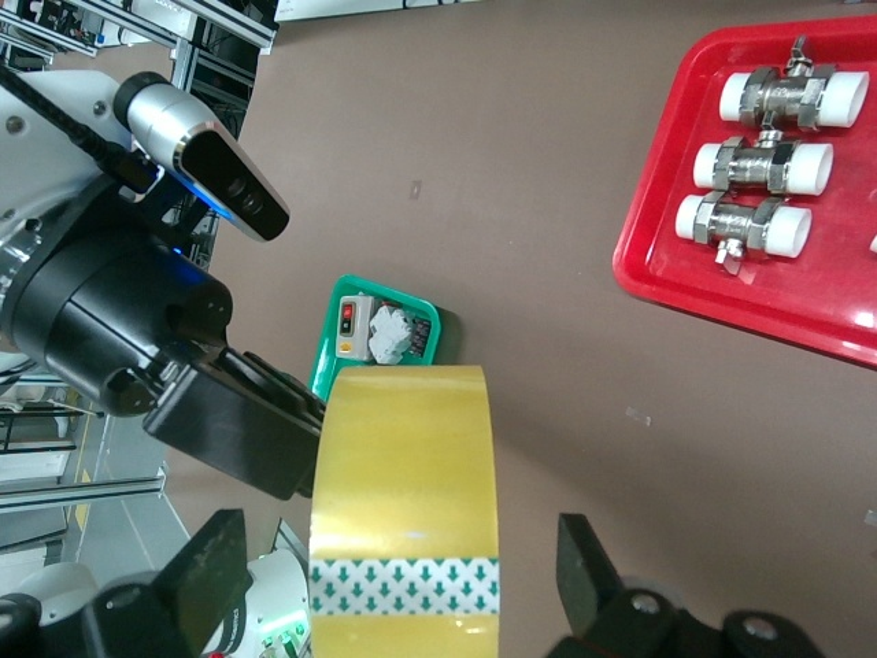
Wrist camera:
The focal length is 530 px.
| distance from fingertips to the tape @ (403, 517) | 3 mm |
